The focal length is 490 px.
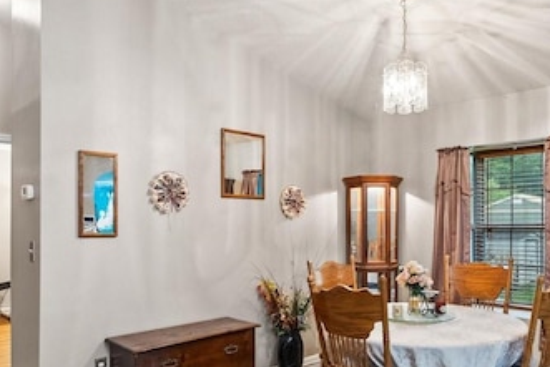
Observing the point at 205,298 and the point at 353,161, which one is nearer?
the point at 205,298

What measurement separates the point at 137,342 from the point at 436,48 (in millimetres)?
3043

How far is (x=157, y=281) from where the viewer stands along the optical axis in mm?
3563

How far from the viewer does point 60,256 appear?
3145mm

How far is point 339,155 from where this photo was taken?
508 cm

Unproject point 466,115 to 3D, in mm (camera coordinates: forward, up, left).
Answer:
(4521, 631, -1804)

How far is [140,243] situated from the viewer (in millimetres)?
3500

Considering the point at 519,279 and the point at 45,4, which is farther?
the point at 519,279

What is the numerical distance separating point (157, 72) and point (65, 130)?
2.70 feet

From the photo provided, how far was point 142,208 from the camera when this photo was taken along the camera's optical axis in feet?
11.6

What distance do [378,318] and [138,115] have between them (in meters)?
2.25

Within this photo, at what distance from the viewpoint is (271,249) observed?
4356mm

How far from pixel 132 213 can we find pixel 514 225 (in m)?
3.24

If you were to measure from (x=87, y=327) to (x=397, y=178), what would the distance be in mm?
3112

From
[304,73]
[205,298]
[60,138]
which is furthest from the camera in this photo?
[304,73]

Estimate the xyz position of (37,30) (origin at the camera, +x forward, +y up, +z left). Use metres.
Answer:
(3.22, 0.94, 1.48)

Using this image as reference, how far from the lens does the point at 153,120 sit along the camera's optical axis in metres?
3.64

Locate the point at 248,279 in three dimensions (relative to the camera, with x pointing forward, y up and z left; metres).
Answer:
(4.15, -0.84, 0.22)

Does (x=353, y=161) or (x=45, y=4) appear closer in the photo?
(x=45, y=4)

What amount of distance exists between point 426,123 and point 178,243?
107 inches

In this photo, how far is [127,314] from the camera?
11.1 feet

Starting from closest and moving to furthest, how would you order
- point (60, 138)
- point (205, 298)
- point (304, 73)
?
point (60, 138) < point (205, 298) < point (304, 73)

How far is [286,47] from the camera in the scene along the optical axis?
415 cm
